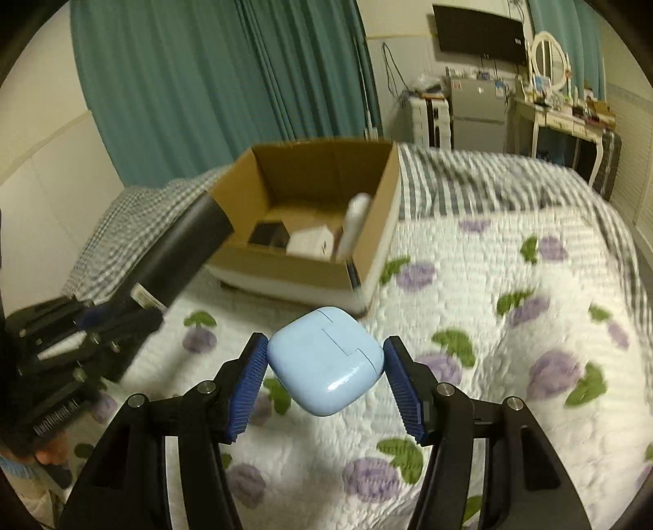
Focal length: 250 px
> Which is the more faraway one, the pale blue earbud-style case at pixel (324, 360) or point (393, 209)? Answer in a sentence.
Given the pale blue earbud-style case at pixel (324, 360) and point (393, 209), the farther one from the lens is point (393, 209).
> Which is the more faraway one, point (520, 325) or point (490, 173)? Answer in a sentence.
Given point (520, 325) and point (490, 173), the farther one from the lens is point (490, 173).
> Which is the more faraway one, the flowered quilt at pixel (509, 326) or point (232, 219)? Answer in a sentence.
Given the flowered quilt at pixel (509, 326) and point (232, 219), the farther one from the lens is point (232, 219).
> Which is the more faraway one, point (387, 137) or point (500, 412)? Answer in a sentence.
Given point (387, 137) and point (500, 412), the farther one from the lens is point (387, 137).
